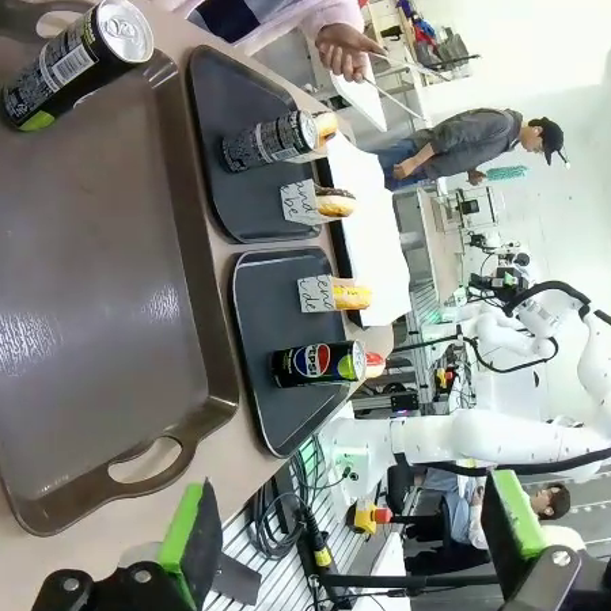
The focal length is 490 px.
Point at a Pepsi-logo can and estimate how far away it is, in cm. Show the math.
Location: (318, 361)
Edges: (272, 368), (366, 359)
Span in pixels = √((366 − 272)² + (368 − 359)²) = 94 px
Actual span ≈ 12.0 cm
Distance = focal length × actual span ÷ span in pixels = 490 × 12.0 ÷ 94 = 62.6 cm
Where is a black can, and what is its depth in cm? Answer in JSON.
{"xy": [272, 140], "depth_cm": 54.2}
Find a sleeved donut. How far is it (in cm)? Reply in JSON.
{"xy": [323, 204], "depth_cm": 73.0}
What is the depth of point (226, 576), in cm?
69.2
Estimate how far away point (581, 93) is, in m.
3.86
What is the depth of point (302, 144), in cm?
53.5
